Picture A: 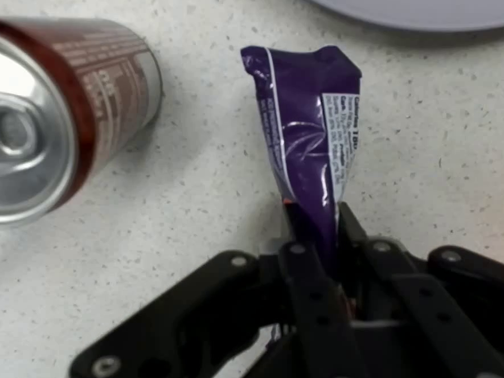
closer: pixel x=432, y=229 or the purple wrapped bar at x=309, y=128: purple wrapped bar at x=309, y=128
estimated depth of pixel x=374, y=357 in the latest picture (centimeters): 9
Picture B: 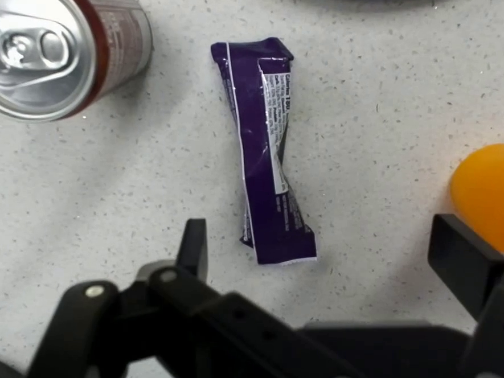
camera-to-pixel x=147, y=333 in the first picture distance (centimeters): 9
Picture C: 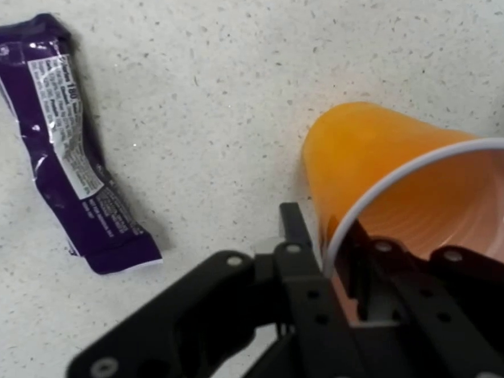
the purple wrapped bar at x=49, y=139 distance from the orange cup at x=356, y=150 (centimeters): 14
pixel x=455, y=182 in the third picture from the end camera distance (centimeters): 22
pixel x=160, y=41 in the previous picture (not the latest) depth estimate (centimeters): 25
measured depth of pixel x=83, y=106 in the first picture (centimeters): 11
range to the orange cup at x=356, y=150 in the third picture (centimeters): 16
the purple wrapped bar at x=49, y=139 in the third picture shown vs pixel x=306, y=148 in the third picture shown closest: purple wrapped bar at x=49, y=139 in the third picture shown
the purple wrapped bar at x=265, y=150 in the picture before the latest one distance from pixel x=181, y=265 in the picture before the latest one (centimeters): 13
